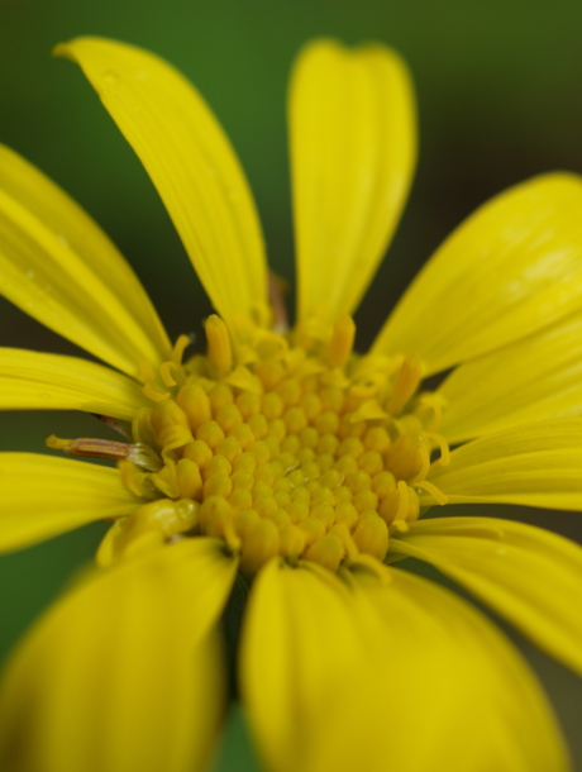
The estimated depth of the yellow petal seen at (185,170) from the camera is 5.2cm.
